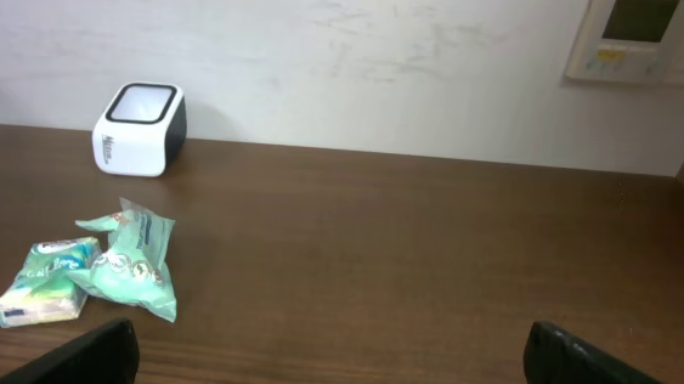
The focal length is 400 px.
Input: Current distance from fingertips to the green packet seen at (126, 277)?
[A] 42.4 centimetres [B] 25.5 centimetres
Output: [B] 25.5 centimetres
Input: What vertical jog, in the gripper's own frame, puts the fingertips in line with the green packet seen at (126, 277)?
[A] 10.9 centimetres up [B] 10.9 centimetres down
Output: [B] 10.9 centimetres down
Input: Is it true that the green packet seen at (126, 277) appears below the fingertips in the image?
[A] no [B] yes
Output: [A] no
